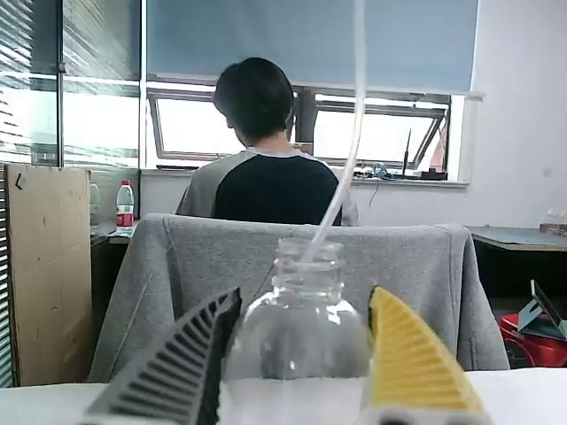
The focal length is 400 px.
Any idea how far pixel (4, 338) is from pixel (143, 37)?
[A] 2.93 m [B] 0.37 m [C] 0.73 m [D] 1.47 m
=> D
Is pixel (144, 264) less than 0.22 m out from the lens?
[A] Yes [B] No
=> B
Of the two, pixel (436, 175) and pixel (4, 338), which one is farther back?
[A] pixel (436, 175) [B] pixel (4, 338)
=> A
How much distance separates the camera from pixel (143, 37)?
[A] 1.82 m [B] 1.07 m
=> A
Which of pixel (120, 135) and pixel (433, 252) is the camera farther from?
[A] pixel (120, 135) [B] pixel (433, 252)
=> A
